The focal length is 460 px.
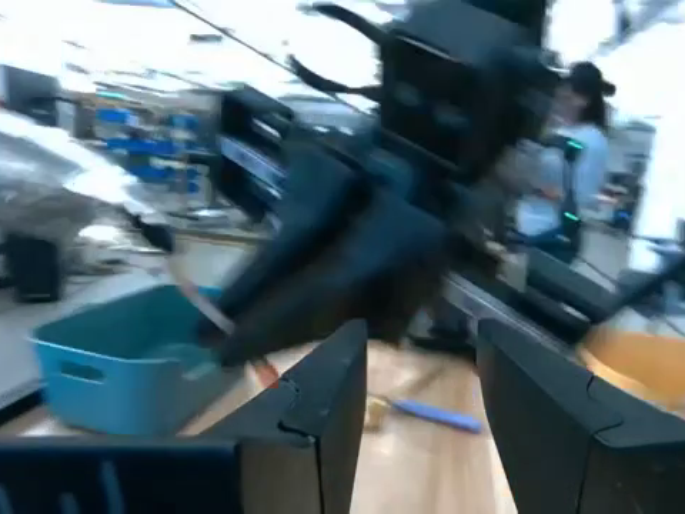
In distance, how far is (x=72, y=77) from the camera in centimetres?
477.8

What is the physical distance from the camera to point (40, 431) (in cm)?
40.6

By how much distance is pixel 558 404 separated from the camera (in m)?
0.06

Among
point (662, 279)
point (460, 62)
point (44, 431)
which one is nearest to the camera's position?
point (460, 62)

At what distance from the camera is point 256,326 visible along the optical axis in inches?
5.48

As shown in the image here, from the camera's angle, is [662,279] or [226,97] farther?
[662,279]

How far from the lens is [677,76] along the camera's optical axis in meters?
3.38

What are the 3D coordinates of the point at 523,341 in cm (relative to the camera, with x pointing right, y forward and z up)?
(3.6, 8.8, -1.7)

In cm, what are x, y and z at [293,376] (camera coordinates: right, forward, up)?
(-0.8, 7.5, -1.9)

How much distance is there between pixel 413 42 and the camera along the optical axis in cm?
15.9

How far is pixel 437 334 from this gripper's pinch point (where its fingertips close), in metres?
0.55

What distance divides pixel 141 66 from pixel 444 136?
17.783 feet

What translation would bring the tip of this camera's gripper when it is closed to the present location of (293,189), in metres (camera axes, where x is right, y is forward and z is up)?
(-0.038, 0.066, 0.045)

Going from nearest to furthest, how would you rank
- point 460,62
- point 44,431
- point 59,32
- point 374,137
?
point 460,62
point 374,137
point 44,431
point 59,32

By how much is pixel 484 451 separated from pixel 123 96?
17.604ft

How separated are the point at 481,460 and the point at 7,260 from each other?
3564 millimetres

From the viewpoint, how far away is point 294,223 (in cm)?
16.5

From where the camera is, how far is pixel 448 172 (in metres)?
0.18

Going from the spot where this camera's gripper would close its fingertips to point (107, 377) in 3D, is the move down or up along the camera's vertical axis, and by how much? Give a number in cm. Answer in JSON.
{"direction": "down", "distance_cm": 7.5}

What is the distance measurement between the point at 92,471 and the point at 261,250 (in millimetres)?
125

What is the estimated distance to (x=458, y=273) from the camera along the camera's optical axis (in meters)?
0.17

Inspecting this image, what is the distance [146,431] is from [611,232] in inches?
151.60

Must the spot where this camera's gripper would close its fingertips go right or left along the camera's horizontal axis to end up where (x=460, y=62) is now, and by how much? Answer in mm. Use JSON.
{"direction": "right", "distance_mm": 19}

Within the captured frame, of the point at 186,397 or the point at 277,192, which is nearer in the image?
the point at 277,192

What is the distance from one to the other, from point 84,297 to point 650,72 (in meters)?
4.56

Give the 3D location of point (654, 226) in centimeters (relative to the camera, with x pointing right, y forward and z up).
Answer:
(249.6, 347.1, 24.7)
